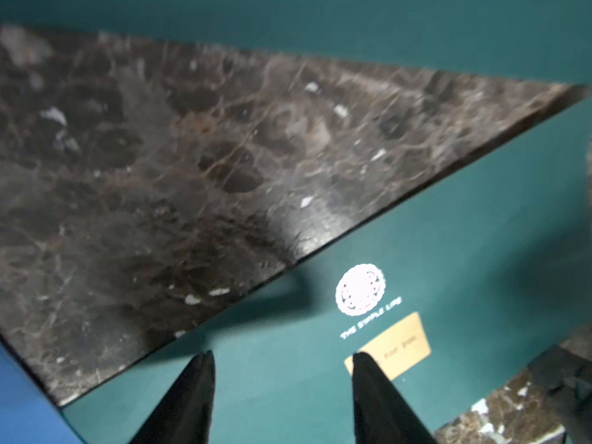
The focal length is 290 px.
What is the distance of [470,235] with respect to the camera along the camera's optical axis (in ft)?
0.411

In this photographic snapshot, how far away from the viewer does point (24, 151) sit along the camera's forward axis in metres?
0.070

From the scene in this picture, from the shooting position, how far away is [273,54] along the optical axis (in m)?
0.081

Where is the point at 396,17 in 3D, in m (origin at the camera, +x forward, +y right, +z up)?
(0.088, 0.030, 0.059)

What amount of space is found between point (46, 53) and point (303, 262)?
0.304ft

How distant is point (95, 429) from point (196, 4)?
0.135m

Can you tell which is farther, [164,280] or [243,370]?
[243,370]

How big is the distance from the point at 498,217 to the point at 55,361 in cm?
17.0

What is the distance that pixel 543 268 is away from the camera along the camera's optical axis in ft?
0.476

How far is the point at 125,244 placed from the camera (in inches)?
3.39

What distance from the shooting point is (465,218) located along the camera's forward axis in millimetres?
121

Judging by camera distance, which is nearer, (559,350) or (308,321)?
(308,321)

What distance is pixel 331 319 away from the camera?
0.388 ft

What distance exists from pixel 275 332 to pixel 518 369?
13.6 cm

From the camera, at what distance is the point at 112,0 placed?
0.065 m

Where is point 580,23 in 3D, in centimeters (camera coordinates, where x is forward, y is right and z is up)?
(10.8, 10.2, 6.7)

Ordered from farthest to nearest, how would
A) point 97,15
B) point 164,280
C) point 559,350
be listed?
point 559,350, point 164,280, point 97,15

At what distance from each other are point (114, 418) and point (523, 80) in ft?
0.613

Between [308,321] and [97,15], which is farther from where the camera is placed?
[308,321]

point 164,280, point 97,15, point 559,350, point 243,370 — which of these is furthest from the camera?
point 559,350

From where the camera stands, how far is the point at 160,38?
0.071m

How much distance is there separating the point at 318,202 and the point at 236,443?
0.100m

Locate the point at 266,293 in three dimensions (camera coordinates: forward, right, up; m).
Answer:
(0.106, -0.011, -0.024)
